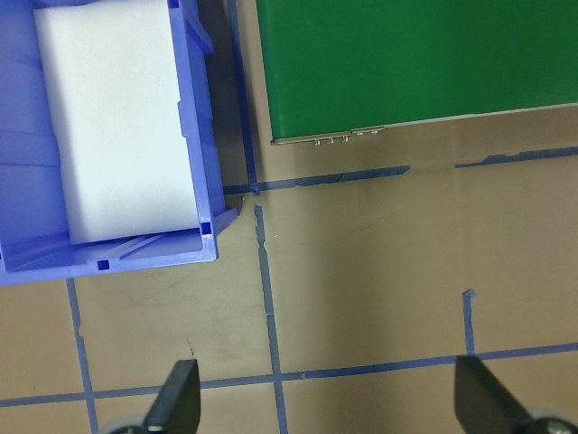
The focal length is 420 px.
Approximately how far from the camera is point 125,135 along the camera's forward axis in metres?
0.46

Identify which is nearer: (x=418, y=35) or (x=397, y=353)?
(x=418, y=35)

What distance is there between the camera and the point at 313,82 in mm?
413

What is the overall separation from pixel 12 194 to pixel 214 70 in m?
0.24

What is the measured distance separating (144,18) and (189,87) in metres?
0.15

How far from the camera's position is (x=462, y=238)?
49.3cm

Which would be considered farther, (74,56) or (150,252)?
(74,56)

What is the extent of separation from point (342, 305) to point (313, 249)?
77 mm

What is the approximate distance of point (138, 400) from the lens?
0.53 m

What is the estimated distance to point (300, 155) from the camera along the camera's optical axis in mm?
488

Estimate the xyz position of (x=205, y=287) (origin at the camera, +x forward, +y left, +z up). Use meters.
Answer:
(0.511, 0.107, -0.086)

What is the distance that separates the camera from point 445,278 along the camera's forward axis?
499mm

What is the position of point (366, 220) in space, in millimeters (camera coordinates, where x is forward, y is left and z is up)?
(494, -87, -3)

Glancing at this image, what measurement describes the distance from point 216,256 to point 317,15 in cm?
25.0

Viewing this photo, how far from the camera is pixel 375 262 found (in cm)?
50.0

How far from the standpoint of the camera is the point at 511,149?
47.9 cm

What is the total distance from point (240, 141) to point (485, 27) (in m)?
0.28

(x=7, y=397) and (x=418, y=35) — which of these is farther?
(x=7, y=397)

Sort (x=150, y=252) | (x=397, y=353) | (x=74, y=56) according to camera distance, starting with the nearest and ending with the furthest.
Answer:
(x=150, y=252), (x=74, y=56), (x=397, y=353)

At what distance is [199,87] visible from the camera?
42.5 centimetres

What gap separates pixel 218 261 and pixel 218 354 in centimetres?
11.8

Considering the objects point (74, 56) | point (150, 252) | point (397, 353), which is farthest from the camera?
point (397, 353)

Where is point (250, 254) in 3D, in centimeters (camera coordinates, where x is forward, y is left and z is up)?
(50.4, 5.1, -4.5)
